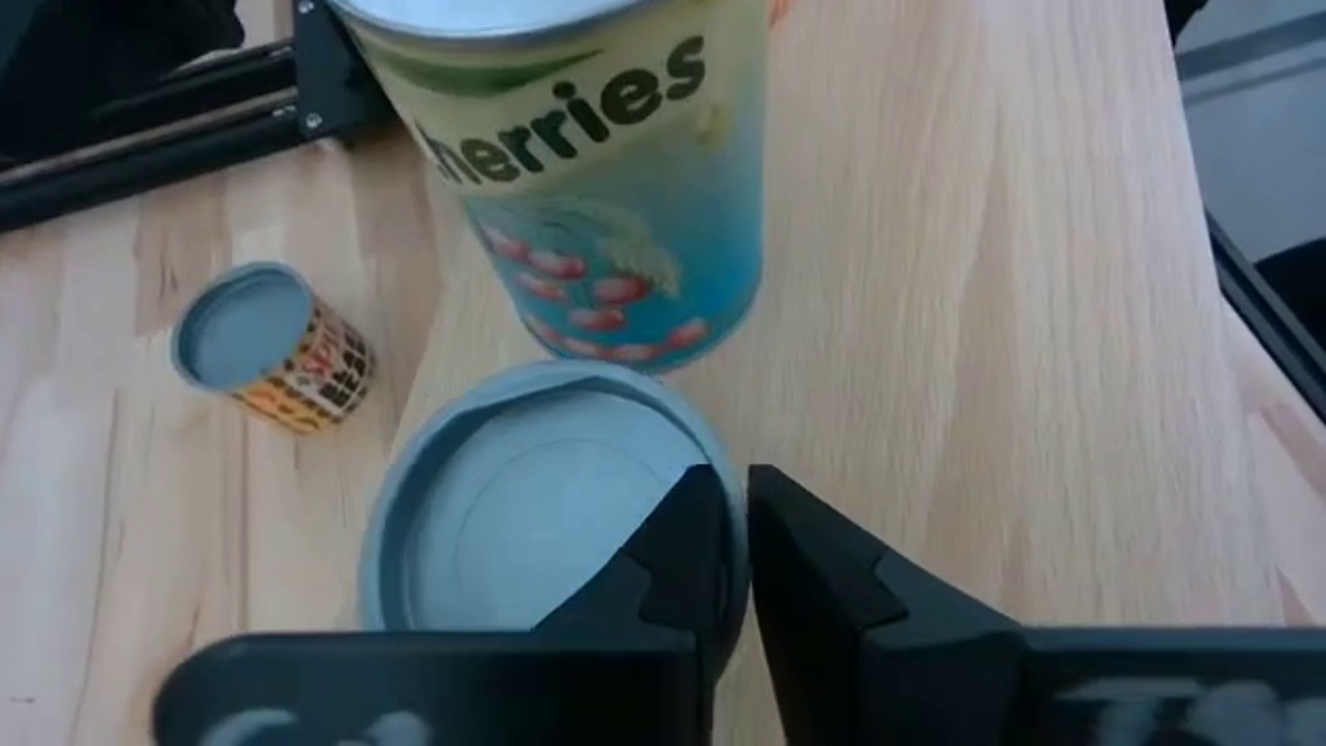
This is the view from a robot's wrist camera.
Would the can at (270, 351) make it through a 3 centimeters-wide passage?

No

